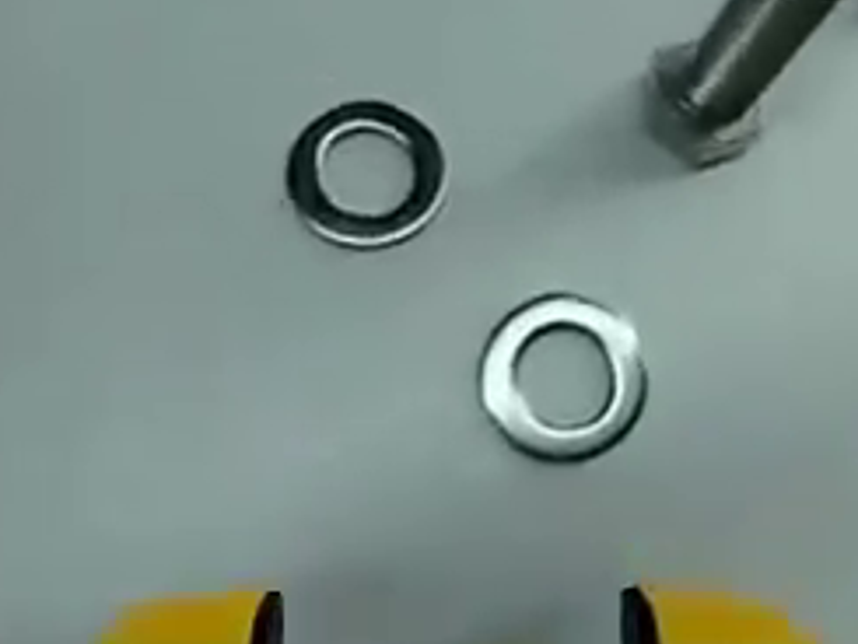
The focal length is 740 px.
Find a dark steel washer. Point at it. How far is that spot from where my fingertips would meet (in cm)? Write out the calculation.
Where the fingertips would meet: pixel (428, 548), depth ≈ 12.4 cm
Dark steel washer: pixel (337, 222), depth ≈ 16.5 cm
Ahead = object depth − fingertip depth = 16.5 − 12.4 = 4.1 cm
Right of the fingertips ≈ -2.1 cm
Down from the fingertips ≈ -6.0 cm
Straight-line distance = √(ahead² + right² + down²) = √(4.1² + (-2.1)² + (-6.0)²) = 7.6 cm
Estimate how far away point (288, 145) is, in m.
0.171
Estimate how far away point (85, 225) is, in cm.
16.2
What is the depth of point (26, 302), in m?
0.155
